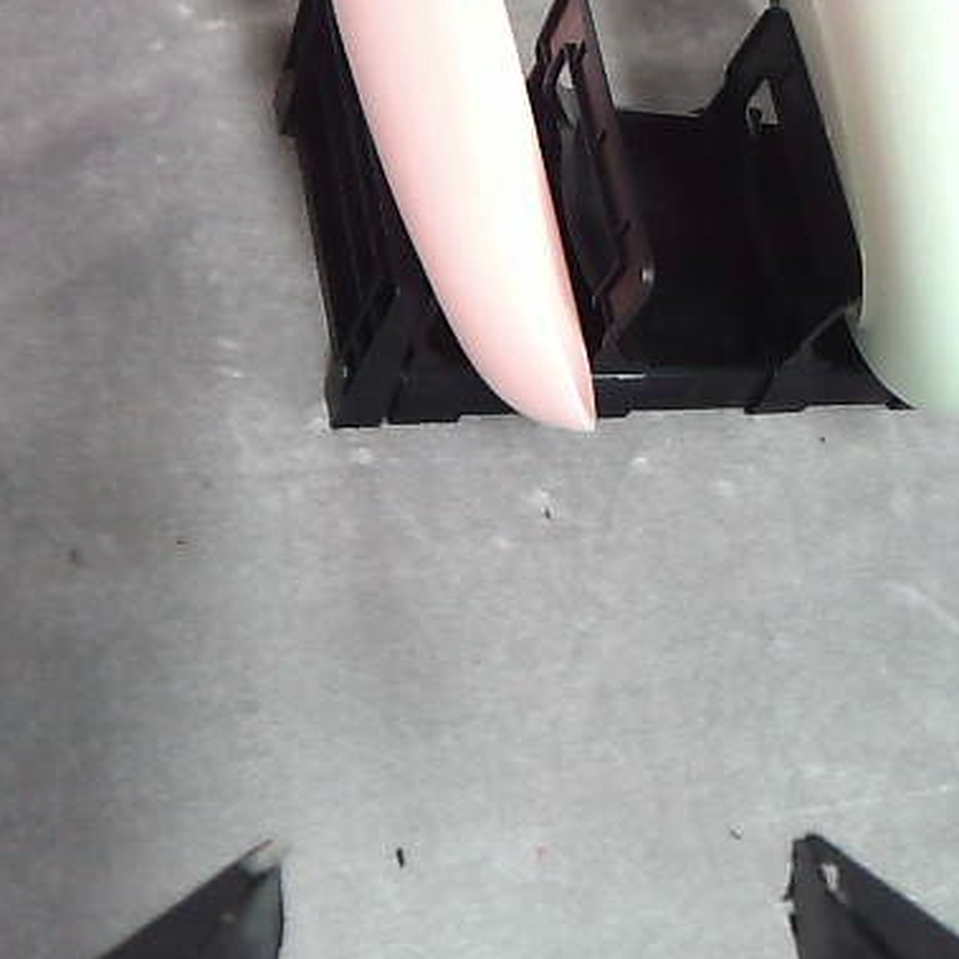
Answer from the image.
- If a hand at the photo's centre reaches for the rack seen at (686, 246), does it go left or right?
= right
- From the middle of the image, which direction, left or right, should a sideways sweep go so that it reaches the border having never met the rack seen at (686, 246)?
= left
